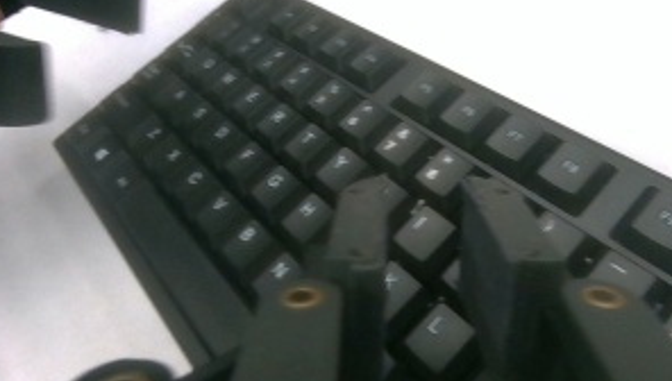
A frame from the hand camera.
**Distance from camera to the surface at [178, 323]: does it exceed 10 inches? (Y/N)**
N

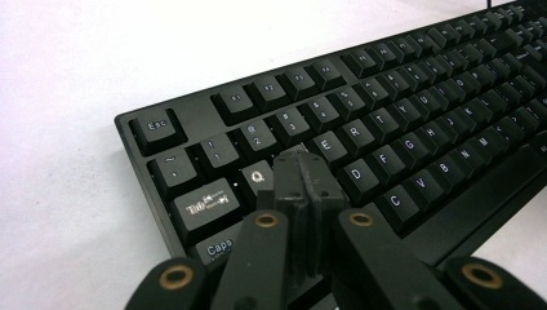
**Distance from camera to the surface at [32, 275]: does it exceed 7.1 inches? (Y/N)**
N

